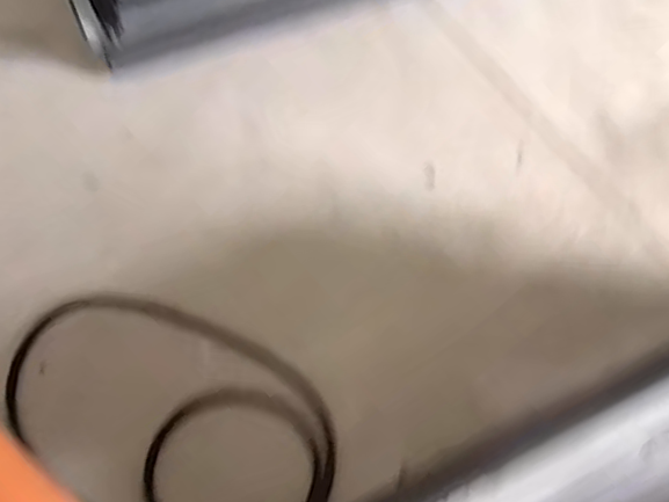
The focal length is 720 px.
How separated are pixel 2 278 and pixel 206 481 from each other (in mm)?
310

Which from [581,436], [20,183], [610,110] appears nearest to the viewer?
[581,436]

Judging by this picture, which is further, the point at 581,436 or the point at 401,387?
the point at 401,387

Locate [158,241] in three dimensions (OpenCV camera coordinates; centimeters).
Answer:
(-19.6, -1.0, 77.8)

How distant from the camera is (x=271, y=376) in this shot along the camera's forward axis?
0.678 m

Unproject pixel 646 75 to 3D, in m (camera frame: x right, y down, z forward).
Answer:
(0.375, -0.212, 0.936)

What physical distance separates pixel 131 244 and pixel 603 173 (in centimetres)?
53.1

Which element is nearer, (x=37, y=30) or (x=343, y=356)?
(x=343, y=356)

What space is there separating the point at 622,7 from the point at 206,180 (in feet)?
1.944

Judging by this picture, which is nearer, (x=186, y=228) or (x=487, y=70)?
(x=186, y=228)

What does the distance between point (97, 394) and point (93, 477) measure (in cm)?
7.9

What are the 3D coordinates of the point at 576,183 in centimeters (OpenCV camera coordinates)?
(26.4, -7.3, 83.3)

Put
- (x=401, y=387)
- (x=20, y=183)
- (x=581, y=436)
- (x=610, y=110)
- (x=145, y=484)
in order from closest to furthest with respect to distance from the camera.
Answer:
(x=581, y=436)
(x=145, y=484)
(x=401, y=387)
(x=20, y=183)
(x=610, y=110)

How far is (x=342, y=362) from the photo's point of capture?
72.1 centimetres

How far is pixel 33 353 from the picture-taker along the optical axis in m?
0.677

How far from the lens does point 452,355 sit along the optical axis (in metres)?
0.707

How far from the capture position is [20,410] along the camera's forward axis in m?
0.654

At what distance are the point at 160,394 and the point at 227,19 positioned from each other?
1.573 ft

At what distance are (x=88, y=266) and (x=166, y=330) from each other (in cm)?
13.1

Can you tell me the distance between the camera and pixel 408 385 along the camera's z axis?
0.692 m

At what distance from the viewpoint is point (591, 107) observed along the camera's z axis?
2.958 feet

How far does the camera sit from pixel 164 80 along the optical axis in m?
0.858

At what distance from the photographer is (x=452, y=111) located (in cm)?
88.2
